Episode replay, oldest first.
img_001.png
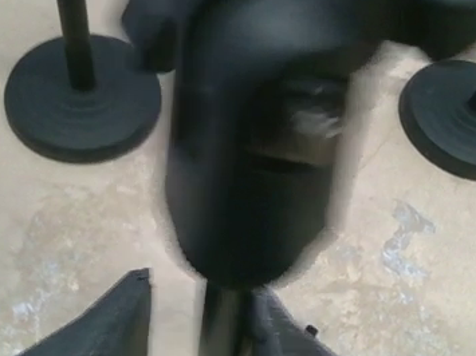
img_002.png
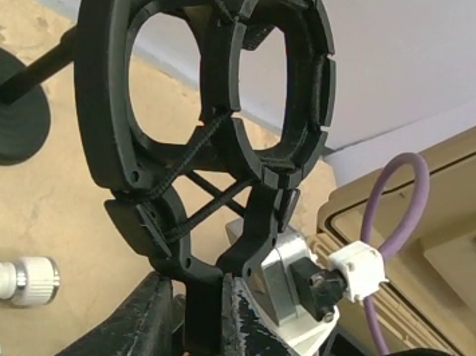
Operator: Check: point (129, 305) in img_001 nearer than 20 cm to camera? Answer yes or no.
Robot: Yes.
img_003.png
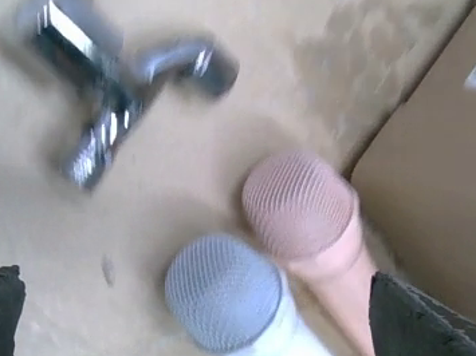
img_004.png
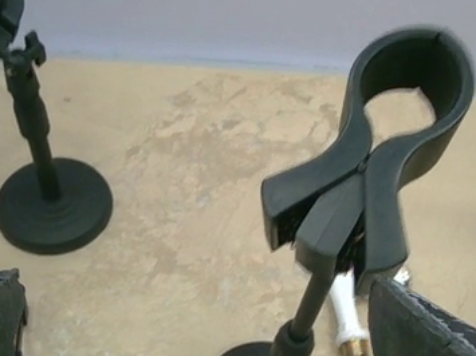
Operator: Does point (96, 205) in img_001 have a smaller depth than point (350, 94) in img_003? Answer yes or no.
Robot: No.
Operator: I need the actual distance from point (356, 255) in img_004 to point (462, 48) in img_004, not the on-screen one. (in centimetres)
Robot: 9
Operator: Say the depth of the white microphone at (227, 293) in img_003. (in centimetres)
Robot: 23
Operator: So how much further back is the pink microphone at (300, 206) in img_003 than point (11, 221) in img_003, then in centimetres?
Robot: 3
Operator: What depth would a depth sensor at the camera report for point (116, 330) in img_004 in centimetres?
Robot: 48
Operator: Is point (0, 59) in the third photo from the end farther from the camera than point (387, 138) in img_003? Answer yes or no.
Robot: Yes.
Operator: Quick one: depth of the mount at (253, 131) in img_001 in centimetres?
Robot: 9
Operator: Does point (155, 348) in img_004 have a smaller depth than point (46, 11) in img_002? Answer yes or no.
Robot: Yes.
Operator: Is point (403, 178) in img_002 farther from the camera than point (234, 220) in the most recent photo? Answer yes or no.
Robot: No.
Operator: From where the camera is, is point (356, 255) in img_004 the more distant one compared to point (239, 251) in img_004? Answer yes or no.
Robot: No.
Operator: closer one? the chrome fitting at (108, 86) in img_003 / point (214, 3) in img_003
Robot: chrome fitting at (108, 86) in img_003
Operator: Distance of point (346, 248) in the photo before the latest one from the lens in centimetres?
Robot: 25
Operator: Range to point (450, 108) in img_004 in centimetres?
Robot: 21
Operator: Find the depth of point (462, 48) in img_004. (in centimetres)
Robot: 21
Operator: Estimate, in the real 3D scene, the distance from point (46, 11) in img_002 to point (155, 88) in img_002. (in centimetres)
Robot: 16
